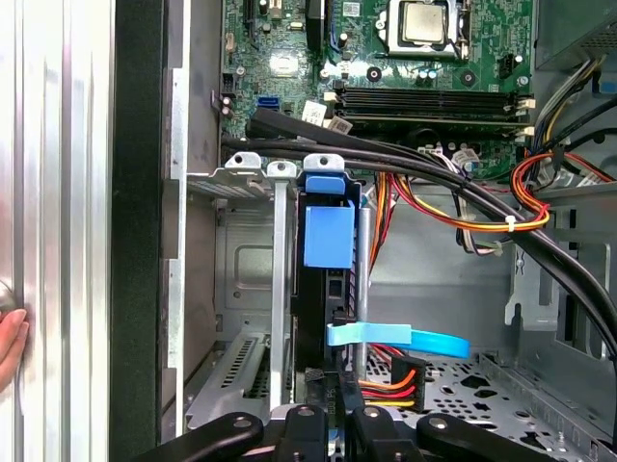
**Question:** How far from the camera would you say the spot at pixel (522,146) is?
**Answer:** Approx. 301 millimeters.

**Question:** Say which is nearer to the lens: the spot at pixel (145,307) or the spot at pixel (505,382).
**Answer:** The spot at pixel (145,307).

**Question:** what's the gap in depth from the spot at pixel (334,227) to the spot at pixel (198,144)
**Answer:** Approx. 89 millimeters.

**Question:** The spot at pixel (496,321) is how far from the camera?
**Answer:** Approx. 320 millimeters.

